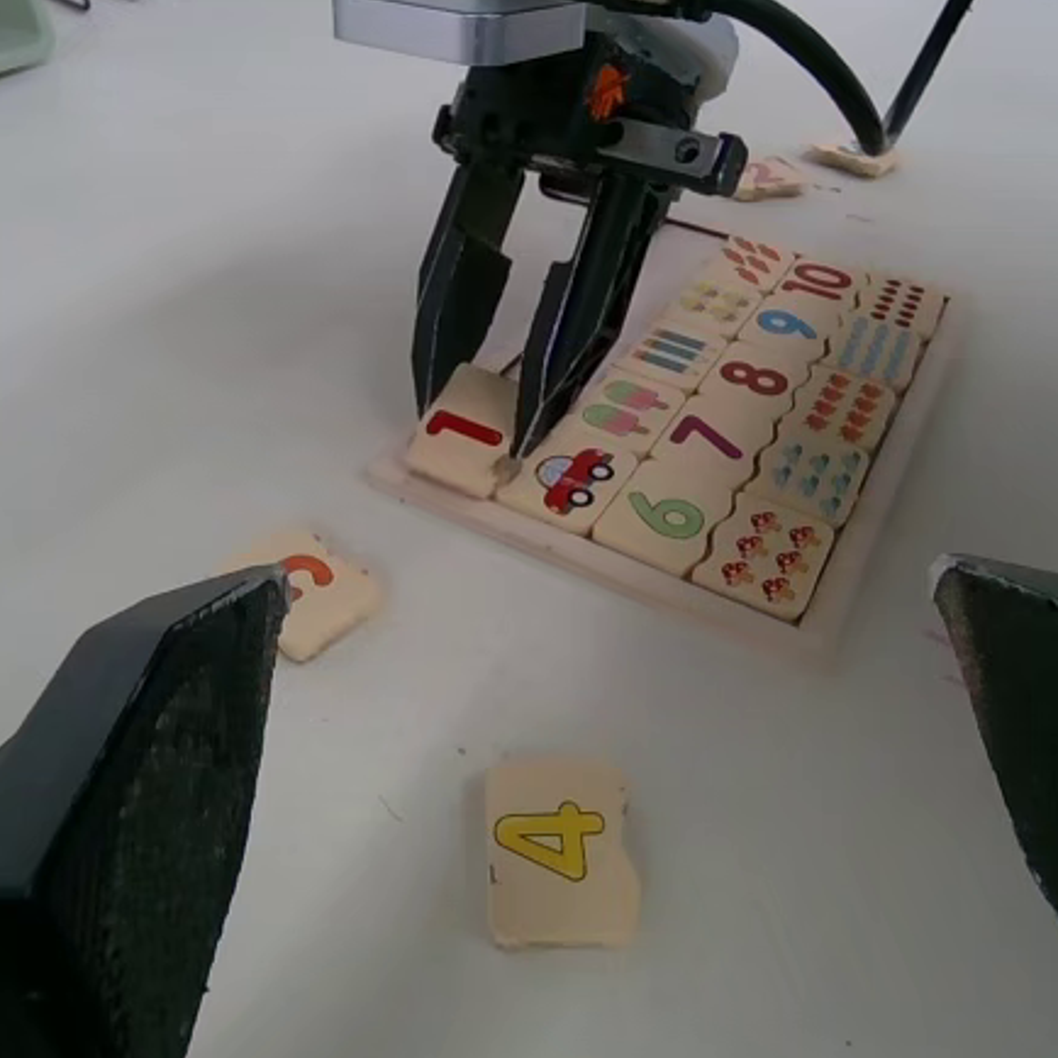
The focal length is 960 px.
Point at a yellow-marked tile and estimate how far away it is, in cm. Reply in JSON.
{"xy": [666, 508], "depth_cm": 25.6}
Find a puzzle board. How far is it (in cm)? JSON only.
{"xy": [705, 330], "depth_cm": 32.3}
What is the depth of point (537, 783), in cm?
19.1
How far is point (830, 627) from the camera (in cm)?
23.2
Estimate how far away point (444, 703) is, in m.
0.211
